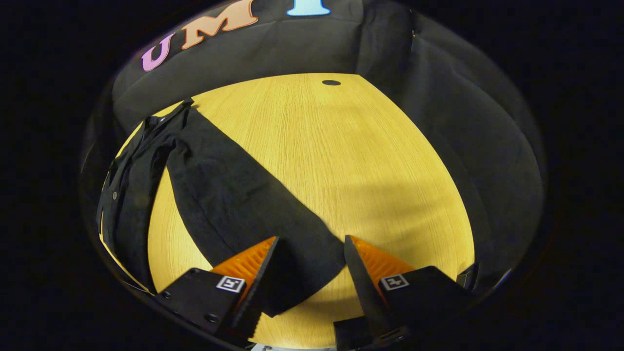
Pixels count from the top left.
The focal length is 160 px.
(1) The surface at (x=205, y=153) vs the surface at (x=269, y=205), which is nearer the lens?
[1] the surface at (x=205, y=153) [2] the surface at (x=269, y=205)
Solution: [2] the surface at (x=269, y=205)
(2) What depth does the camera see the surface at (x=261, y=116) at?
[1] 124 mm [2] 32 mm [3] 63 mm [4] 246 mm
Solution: [4] 246 mm
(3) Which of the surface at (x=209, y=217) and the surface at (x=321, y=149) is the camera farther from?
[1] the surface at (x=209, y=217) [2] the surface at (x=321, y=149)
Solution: [2] the surface at (x=321, y=149)
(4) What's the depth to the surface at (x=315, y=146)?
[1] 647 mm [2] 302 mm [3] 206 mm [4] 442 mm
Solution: [3] 206 mm
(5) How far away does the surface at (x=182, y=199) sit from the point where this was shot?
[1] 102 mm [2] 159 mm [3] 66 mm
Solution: [2] 159 mm
